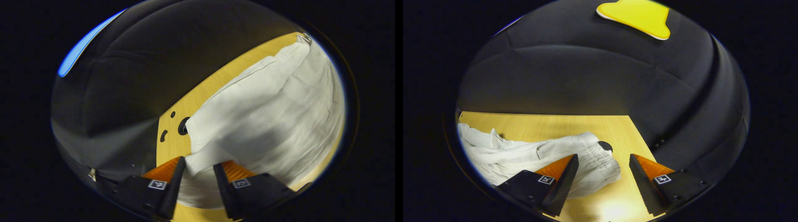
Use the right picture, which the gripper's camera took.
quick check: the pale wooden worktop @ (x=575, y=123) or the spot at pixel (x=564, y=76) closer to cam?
the spot at pixel (x=564, y=76)
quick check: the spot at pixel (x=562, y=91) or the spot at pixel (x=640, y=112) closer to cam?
the spot at pixel (x=562, y=91)
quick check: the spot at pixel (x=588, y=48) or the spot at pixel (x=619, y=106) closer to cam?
the spot at pixel (x=588, y=48)
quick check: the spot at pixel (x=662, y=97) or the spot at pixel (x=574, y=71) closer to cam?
the spot at pixel (x=574, y=71)
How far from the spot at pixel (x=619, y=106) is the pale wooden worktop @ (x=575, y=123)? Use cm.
15.3 centimeters
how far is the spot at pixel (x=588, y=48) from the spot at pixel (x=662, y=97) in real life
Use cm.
29.5 centimeters
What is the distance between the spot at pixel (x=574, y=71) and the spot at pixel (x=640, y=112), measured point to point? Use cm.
27.5 centimeters
